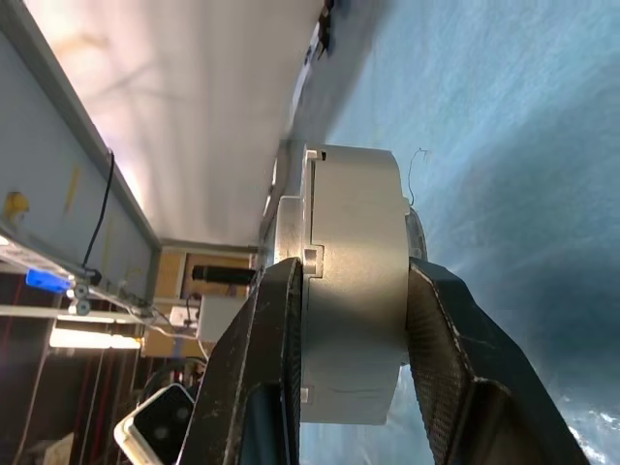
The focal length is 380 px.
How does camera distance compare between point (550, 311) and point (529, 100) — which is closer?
point (550, 311)

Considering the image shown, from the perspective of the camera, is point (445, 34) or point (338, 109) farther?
point (338, 109)

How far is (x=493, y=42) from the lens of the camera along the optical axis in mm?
171

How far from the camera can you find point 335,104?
0.488m

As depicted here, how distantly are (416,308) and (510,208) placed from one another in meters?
0.087

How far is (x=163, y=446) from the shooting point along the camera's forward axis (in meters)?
0.235

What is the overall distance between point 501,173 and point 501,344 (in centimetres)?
10.8

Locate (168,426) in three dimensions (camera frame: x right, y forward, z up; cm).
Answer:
(-8.9, 24.4, -12.6)

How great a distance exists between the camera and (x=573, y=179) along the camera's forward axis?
0.119 metres

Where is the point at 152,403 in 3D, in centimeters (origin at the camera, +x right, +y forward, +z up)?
(-10.0, 24.7, -11.3)

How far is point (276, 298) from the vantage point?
0.075 m

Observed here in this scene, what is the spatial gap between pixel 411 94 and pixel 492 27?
8.3 cm

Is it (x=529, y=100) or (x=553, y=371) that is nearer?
(x=553, y=371)

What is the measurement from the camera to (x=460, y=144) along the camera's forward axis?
0.615 feet

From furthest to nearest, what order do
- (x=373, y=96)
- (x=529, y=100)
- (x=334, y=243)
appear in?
1. (x=373, y=96)
2. (x=529, y=100)
3. (x=334, y=243)

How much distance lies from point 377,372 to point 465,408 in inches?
1.35

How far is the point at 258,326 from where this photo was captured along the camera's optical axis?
69 millimetres

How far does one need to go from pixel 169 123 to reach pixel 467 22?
80.8 centimetres

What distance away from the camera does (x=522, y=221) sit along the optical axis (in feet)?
0.451

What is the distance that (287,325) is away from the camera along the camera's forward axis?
0.227 ft

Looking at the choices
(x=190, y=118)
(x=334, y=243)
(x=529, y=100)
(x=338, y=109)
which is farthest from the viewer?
(x=190, y=118)

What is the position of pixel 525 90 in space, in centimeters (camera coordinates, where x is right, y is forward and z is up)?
(8.5, 14.6, 5.5)

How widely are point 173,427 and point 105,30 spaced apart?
0.699m
